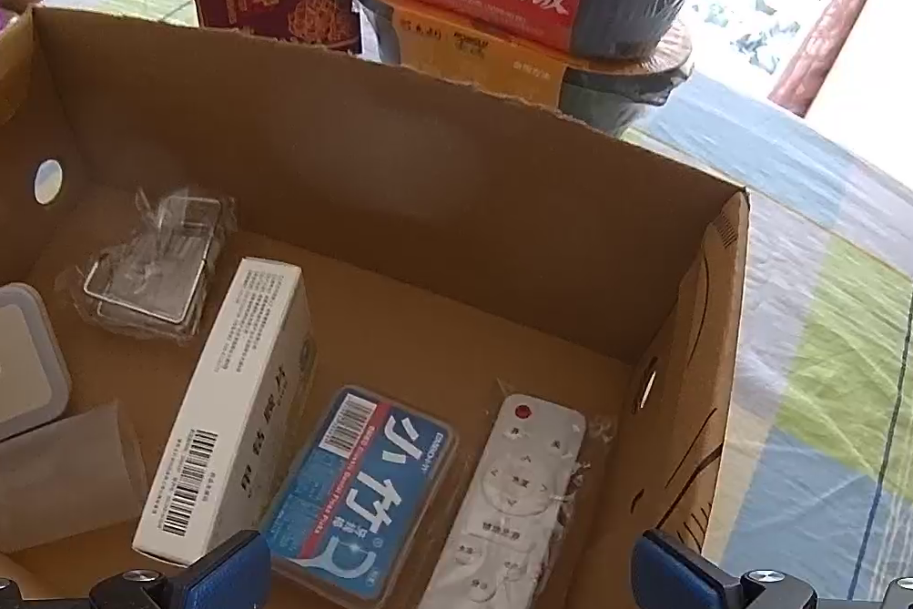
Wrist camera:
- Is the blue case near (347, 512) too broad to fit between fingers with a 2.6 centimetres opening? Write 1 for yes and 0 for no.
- 1
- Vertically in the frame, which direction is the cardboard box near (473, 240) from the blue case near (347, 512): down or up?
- up
